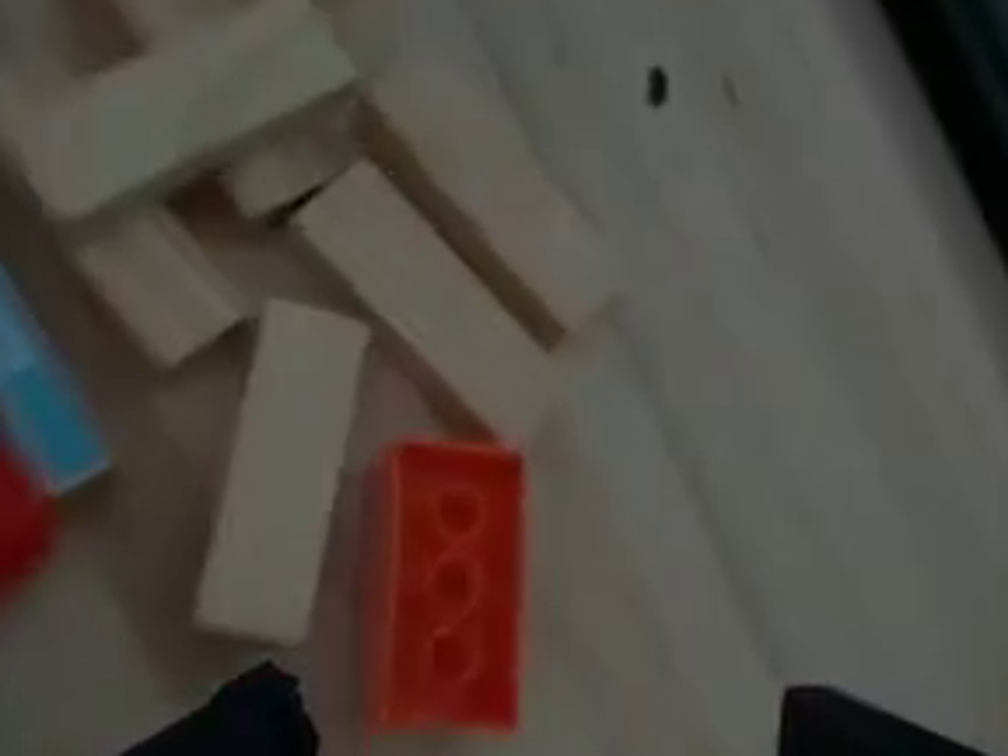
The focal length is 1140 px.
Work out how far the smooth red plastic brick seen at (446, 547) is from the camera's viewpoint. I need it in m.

0.252 meters

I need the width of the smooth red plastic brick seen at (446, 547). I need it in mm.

34 millimeters

